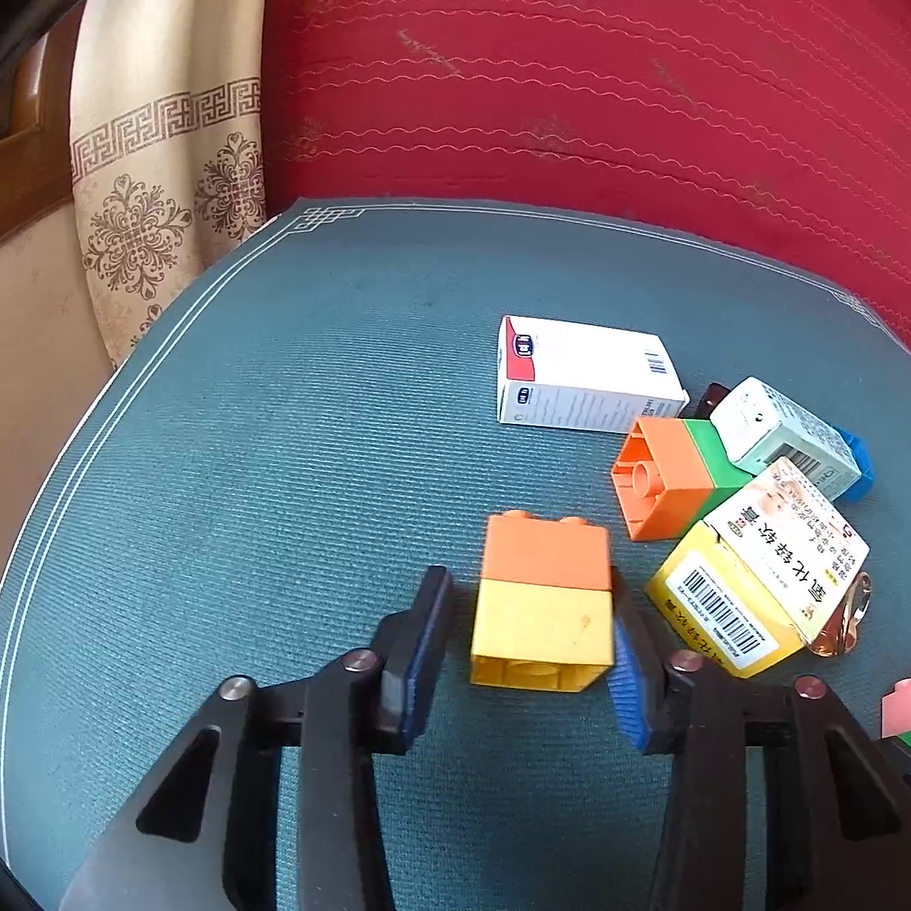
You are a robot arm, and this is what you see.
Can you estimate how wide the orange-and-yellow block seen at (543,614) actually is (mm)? About 31 mm.
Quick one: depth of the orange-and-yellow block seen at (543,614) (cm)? It's 9.2 cm away.
